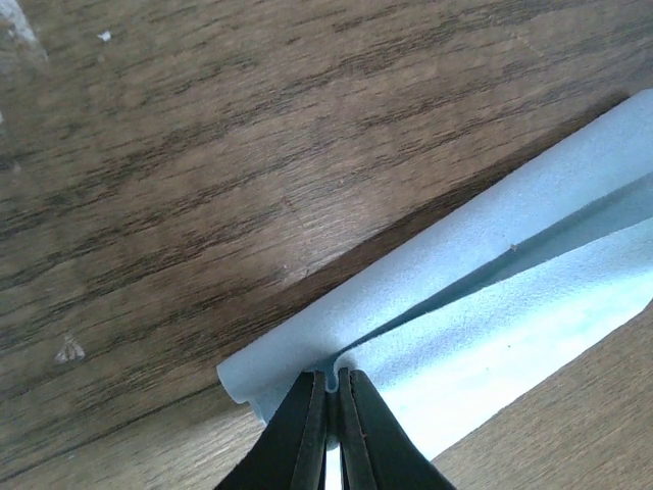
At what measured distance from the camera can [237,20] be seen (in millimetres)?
77

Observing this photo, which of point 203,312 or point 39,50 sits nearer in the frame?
point 39,50

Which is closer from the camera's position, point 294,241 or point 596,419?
point 294,241

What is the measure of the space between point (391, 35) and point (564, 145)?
0.057 m

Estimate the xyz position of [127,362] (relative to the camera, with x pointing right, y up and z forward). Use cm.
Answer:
(-4.5, -2.5, 8.8)

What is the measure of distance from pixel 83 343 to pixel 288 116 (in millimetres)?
65

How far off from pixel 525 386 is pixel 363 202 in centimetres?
8.5

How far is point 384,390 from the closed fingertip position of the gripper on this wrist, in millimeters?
16

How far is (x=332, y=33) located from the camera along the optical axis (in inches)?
3.28

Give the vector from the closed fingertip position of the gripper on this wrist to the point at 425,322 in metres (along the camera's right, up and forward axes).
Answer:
(0.024, 0.016, 0.007)

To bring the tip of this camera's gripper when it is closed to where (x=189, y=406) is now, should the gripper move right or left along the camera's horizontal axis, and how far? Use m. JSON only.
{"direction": "left", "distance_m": 0.034}

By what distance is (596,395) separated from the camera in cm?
14.5

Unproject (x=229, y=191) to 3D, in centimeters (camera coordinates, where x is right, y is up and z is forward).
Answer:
(-2.2, 1.2, 8.5)

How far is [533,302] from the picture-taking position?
0.367ft

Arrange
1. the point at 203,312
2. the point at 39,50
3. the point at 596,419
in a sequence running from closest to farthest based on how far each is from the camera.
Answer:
1. the point at 39,50
2. the point at 203,312
3. the point at 596,419

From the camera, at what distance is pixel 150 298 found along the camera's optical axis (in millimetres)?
86

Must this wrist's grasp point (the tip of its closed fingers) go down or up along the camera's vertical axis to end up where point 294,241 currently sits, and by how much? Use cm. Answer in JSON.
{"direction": "up", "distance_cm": 3.6}

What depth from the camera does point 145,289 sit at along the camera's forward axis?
3.34 inches

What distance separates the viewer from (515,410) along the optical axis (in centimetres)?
13.3

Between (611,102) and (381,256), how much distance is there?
3.15 inches

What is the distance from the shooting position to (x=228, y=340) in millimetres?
94

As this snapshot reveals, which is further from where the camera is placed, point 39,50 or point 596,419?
point 596,419

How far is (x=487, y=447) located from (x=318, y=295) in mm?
86

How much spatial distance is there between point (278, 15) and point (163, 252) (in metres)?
0.054

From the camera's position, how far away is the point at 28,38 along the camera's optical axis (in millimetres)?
68

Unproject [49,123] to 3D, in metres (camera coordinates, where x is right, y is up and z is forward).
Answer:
(-0.051, 0.023, 0.072)

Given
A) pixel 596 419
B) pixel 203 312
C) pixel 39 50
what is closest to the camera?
pixel 39 50
